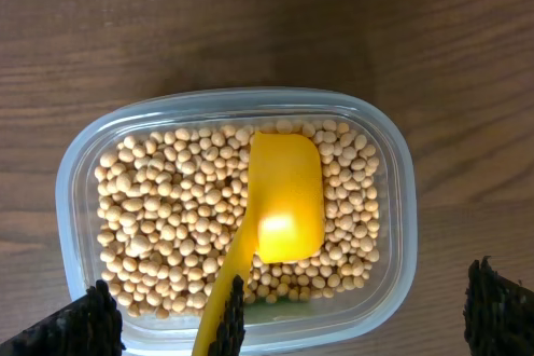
| TCP correction for the bowl at pixel (289, 326) | 0.3 centimetres right, 6.1 centimetres down |
| claw tip to the yellow scoop at pixel (281, 228) distance | 6.0 centimetres |
| forward end effector travel left to the bowl at pixel (289, 326) | 5.4 centimetres |
